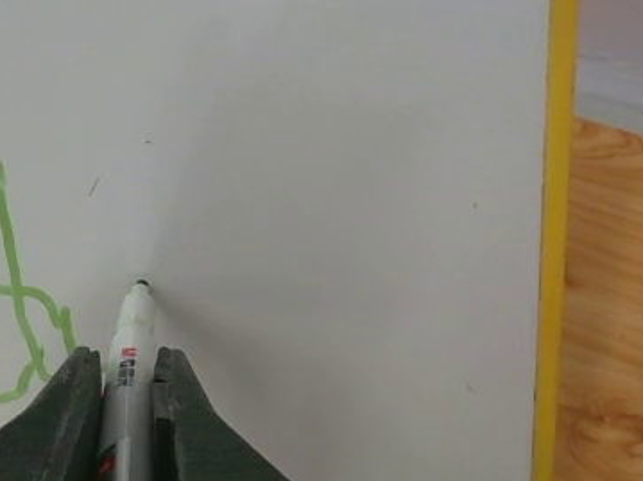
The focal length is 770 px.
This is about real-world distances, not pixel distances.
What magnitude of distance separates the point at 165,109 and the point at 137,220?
0.03m

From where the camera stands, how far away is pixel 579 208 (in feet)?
1.26

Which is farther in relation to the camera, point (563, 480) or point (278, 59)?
point (563, 480)

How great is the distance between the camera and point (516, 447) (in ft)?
0.73

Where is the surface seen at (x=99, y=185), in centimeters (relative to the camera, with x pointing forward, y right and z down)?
(17.4, -5.2, -1.3)

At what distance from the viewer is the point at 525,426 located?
22.2cm

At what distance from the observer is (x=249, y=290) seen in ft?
0.62

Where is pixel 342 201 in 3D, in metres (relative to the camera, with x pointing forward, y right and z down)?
(0.184, 0.004, -0.009)

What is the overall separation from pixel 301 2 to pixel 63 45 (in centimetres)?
5.1

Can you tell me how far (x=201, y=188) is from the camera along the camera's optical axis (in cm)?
17.8

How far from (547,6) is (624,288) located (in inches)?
8.75

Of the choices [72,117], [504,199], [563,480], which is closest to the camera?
[72,117]

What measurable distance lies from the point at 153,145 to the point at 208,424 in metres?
0.09

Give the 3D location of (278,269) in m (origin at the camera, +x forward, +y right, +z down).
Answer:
(0.189, -0.011, 0.007)

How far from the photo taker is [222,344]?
195 millimetres

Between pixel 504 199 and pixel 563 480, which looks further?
pixel 563 480

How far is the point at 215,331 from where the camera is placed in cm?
19.4

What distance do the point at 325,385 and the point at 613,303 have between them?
0.20 m

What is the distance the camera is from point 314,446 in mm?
212

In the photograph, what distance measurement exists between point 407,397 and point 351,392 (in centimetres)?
1.5

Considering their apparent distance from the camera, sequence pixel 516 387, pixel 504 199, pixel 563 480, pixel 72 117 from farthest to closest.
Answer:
pixel 563 480, pixel 516 387, pixel 504 199, pixel 72 117

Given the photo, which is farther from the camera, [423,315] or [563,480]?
[563,480]

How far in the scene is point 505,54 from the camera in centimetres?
17.5
